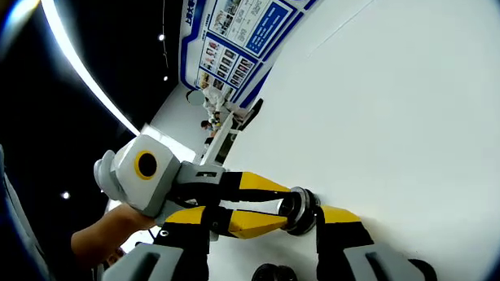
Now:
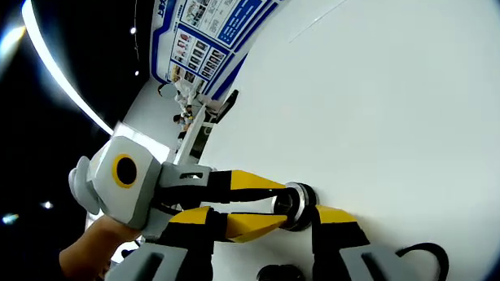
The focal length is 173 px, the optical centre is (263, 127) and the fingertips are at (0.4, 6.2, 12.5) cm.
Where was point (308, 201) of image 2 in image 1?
[309, 205]
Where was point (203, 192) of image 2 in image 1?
[215, 190]
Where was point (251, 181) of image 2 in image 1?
[258, 182]
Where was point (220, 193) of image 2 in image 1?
[229, 191]
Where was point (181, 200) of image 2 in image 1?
[195, 196]
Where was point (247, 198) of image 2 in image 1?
[256, 198]
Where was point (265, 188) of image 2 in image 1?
[270, 190]
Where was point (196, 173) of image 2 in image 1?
[211, 172]
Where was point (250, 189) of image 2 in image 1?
[257, 190]
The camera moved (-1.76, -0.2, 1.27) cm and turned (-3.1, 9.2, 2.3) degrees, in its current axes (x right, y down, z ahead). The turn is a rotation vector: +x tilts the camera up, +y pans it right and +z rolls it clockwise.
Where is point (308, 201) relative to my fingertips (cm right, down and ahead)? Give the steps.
Match in image 1: (309, 205)
Lens distortion: small
Without the rotation = (309, 205) rotated by (3.1, -9.2, -2.3) degrees = (282, 191)
Parallax in x = 282 - 308 = -26 px
Pixels from centre = 282 - 263 = 19 px
Depth = (focal length · move right - pixels from centre · move ahead) / parallax = (173 · (-1.76) - 19 · 1.27) / (-26) = (-304.48 - 24.13) / (-26) = -328.61 / (-26) = 12.6 cm
Right of the camera ≈ 3.7 cm
Down from the camera ≈ 5.9 cm
Offset = (right, down, depth) - fingertips = (3.7, 5.9, 12.6) - (0.4, 6.2, 12.5) = (3.3, -0.3, 0.1) cm
Between the fingers? maybe
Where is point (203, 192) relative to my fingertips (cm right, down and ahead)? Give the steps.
Match in image 1: (215, 190)
Lens distortion: too large to triangulate
Depth by eye ≈ 14.2 cm
Right of the camera ≈ -5.3 cm
Down from the camera ≈ 5.9 cm
Offset = (right, down, depth) - fingertips = (-5.3, 5.9, 14.2) - (0.4, 6.2, 12.5) = (-5.7, -0.3, 1.7) cm
Between the fingers? no
